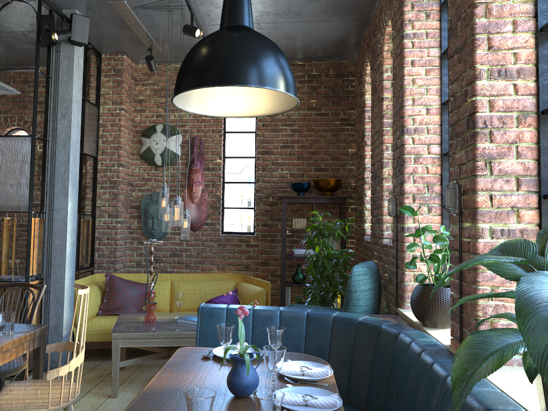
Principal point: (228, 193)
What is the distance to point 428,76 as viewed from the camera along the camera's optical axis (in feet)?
10.4

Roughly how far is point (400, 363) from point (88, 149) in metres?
4.03

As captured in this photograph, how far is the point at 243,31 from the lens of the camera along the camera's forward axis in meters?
1.82

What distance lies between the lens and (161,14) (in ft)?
14.7

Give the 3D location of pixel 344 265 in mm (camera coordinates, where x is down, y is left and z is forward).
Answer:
(683, -1096, 4482)

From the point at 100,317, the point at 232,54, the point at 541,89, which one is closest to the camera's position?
the point at 232,54

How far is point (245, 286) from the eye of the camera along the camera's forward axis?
5171 millimetres

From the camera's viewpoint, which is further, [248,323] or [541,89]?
[248,323]

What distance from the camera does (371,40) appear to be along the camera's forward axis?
14.6ft

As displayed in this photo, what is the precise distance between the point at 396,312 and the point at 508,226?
150cm

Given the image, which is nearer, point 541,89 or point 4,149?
point 541,89

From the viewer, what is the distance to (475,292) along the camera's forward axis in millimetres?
1921

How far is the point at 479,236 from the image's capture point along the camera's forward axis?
1.92 meters

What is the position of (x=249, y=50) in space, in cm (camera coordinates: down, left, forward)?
(-53, -7, 175)

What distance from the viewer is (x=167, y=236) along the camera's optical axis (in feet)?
18.7

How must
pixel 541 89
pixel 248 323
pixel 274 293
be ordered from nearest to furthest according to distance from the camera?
pixel 541 89
pixel 248 323
pixel 274 293

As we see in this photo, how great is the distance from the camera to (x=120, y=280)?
4949mm

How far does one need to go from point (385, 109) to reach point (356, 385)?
2248 mm

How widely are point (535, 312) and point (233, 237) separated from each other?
4.55 metres

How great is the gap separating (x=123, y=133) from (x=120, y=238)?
4.01ft

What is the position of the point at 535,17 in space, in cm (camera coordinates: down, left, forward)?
(-73, -127, 195)

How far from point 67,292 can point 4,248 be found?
0.68m

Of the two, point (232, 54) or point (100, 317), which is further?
point (100, 317)
